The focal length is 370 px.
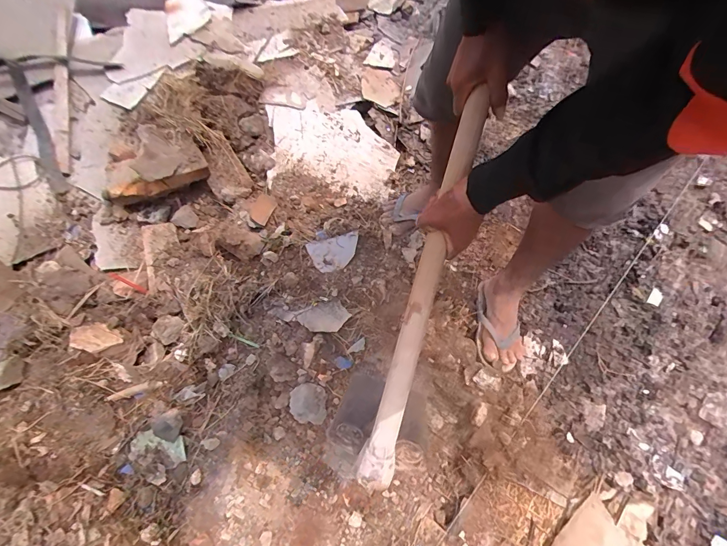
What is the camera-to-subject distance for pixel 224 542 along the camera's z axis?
84.5cm

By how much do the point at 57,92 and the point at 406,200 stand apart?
1162mm

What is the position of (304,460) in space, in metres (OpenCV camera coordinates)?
(-0.146, 0.467, 0.911)

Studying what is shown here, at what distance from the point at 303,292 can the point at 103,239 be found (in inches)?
23.52

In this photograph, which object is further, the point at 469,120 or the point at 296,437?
the point at 296,437

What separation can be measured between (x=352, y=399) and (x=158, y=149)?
0.796m

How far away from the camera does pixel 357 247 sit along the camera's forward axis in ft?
3.280

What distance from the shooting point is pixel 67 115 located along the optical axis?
3.796 ft

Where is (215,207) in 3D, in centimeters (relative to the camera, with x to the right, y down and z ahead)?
(-42.9, -18.9, 105.8)

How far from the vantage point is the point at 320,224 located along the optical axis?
1.050m

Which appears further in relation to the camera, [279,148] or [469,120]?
[279,148]

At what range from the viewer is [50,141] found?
1129mm

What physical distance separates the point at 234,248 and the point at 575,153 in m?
0.800

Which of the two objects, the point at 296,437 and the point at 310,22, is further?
the point at 310,22

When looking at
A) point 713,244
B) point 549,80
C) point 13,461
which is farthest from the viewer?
point 549,80

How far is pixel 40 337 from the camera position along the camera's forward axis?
0.851 m

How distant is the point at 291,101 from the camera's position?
3.894 ft

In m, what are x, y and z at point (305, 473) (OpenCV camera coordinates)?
(-0.143, 0.498, 0.908)

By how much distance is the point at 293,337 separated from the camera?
96.1 cm

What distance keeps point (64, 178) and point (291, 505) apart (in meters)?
1.139

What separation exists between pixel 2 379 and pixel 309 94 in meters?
1.092

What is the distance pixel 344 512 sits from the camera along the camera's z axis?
2.929ft

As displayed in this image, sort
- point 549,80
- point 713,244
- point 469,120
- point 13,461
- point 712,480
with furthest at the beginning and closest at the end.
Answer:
1. point 549,80
2. point 713,244
3. point 712,480
4. point 13,461
5. point 469,120
